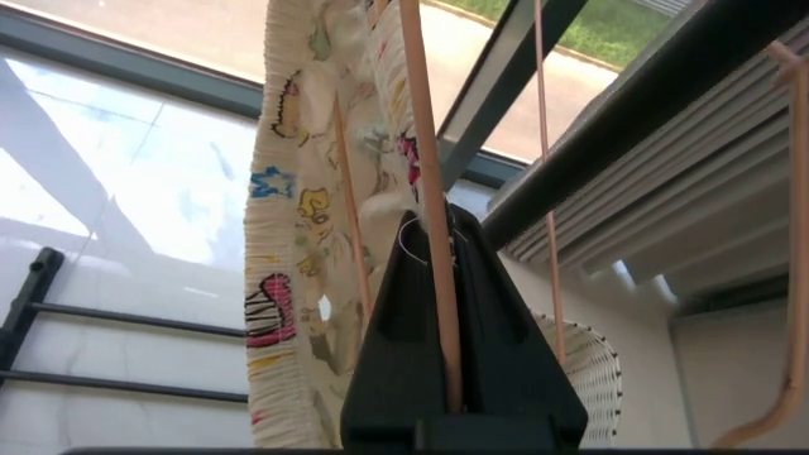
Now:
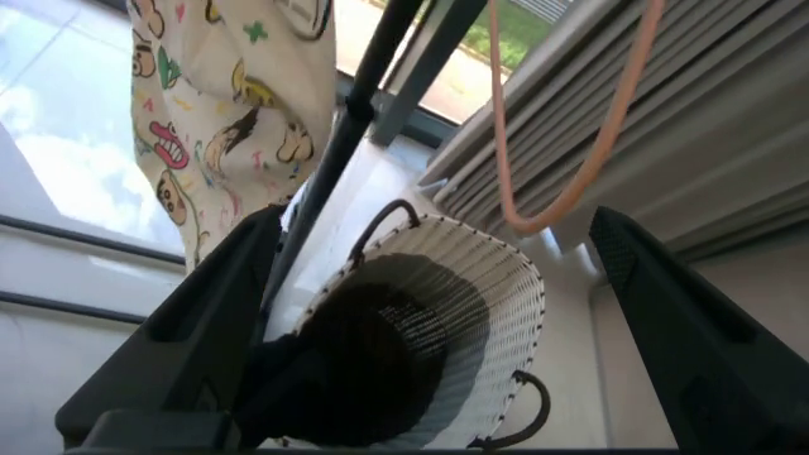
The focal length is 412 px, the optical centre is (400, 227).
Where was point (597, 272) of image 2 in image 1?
[676, 301]
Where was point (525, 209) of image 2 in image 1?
[595, 249]
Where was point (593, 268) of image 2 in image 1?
[672, 297]
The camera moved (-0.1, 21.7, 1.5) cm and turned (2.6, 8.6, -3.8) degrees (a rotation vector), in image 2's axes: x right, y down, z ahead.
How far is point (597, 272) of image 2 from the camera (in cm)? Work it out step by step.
Match in image 1: (676, 301)
Lens distortion: small
With the camera's turn undone = (676, 301) rotated by (-2.6, -8.6, 3.8) degrees = (591, 329)
Shift in y = 329 - 272 = 57 px
Pixels from centre = 329 - 227 = 102 px
Depth = (focal length * move down - pixels from centre * move ahead) / shift = (412 * 21.7 - 102 * 1.5) / 57 = (8940.4 - 153) / 57 = 8787.4 / 57 = 154.2 cm
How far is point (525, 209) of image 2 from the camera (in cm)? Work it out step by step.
Match in image 1: (595, 249)
Lens distortion: small
With the camera's turn undone = (595, 249) rotated by (-2.6, -8.6, 3.8) degrees = (522, 276)
Shift in y = 276 - 209 = 67 px
Pixels from centre = 276 - 227 = 49 px
Depth = (focal length * move down - pixels from centre * move ahead) / shift = (412 * 21.7 - 49 * 1.5) / 67 = (8940.4 - 73.5) / 67 = 8866.9 / 67 = 132.3 cm
